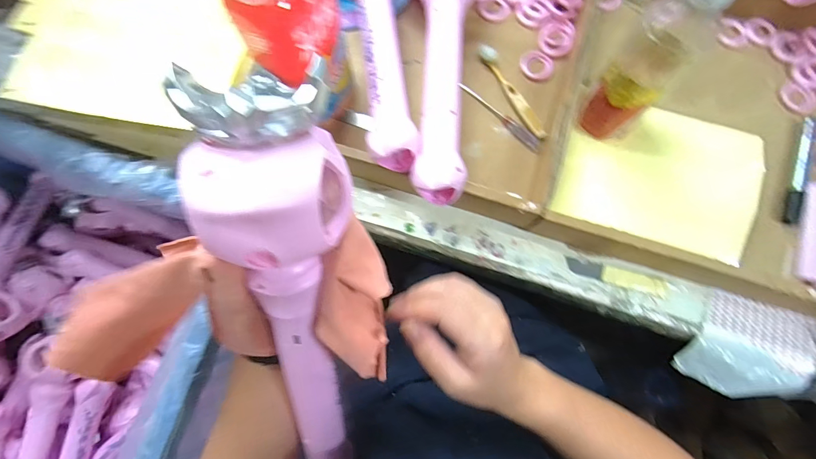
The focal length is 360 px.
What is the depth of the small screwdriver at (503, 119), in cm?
43.7
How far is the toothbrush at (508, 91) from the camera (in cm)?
44.5
